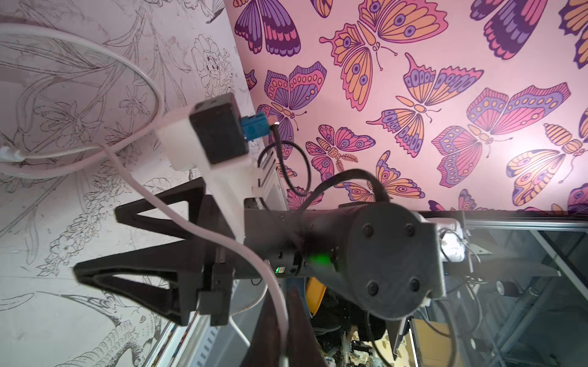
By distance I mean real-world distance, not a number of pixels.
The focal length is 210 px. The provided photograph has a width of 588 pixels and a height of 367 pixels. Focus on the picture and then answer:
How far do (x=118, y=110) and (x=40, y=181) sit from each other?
10.5 centimetres

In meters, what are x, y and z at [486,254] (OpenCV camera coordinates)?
(0.582, 0.202, 0.590)

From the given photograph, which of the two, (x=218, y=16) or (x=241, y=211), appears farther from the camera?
(x=218, y=16)

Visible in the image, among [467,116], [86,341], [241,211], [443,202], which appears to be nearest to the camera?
[241,211]

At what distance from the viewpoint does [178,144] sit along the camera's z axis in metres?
0.115

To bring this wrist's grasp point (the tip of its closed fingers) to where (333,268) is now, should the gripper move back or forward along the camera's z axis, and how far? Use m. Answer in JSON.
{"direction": "forward", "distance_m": 0.024}

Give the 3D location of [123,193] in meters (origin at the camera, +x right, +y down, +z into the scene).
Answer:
(-0.195, 0.015, 0.251)

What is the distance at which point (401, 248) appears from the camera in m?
0.118

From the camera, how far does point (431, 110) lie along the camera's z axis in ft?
1.673

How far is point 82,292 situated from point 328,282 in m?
0.251

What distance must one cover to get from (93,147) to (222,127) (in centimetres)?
20.1

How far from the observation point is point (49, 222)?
0.190m

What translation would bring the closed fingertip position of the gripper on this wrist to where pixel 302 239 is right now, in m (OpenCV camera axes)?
(0.015, -0.003, 0.077)

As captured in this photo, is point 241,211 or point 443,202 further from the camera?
point 443,202

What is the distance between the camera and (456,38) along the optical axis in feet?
1.401

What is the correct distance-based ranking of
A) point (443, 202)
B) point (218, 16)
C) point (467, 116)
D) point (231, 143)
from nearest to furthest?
point (231, 143)
point (218, 16)
point (467, 116)
point (443, 202)

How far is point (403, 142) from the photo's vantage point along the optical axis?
1.860 feet

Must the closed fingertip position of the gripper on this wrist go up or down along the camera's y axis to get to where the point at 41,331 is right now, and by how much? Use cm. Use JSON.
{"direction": "down", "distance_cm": 7.6}

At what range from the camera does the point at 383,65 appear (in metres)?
0.485

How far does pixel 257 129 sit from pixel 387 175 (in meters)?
0.604

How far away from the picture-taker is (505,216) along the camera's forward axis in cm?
58.8

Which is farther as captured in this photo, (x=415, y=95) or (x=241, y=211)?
(x=415, y=95)

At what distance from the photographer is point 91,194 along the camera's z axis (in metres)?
0.221

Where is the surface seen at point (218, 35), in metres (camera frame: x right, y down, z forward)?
(-0.143, -0.295, 0.449)

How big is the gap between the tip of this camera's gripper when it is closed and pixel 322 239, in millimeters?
56

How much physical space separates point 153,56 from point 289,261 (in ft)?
1.076

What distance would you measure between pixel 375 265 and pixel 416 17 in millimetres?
526
